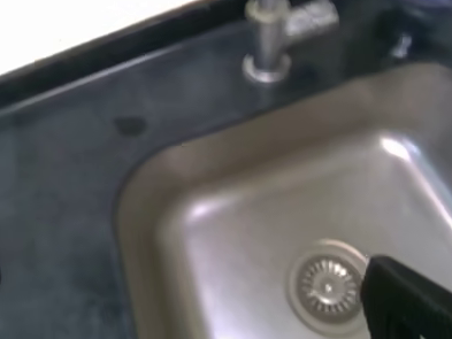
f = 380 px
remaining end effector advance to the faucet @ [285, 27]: 0.31 m.
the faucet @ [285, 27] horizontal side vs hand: Right.
